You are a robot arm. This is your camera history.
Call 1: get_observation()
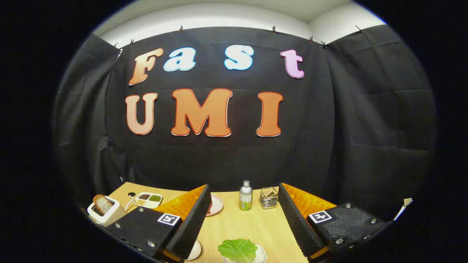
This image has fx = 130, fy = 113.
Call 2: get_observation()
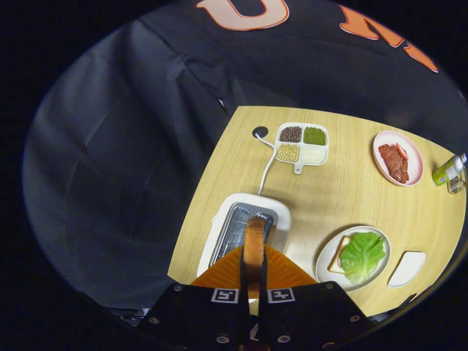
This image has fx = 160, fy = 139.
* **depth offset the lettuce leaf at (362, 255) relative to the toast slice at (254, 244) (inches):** 4.9
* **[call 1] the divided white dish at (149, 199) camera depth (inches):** 21.1
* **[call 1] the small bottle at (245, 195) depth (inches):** 20.8
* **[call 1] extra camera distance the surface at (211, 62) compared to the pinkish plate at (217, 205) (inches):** 8.6
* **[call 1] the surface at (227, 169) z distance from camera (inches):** 32.7
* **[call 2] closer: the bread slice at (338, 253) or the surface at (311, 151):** bread slice at (338, 253)
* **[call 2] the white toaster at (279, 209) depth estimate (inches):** 9.5
